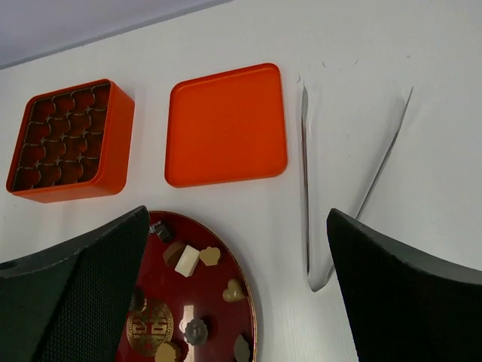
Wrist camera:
**Question:** On the screen, to get to the orange box seen at <71, 154>, which vertical direction does the gold emblem seen at <149, 326> need to take?
**Answer:** up

**Question:** In terms of the image's left and right, which way does the orange lid seen at <227, 133> go to reach the orange box seen at <71, 154>?
**Answer:** left

**Question:** Image-space vertical direction needed to move the gold emblem seen at <149, 326> onto the orange lid seen at <227, 133>: up or down?
**Answer:** up

**Question:** Which sideways move, left or right, gets the gripper away from the gold emblem seen at <149, 326>?
**Answer:** right

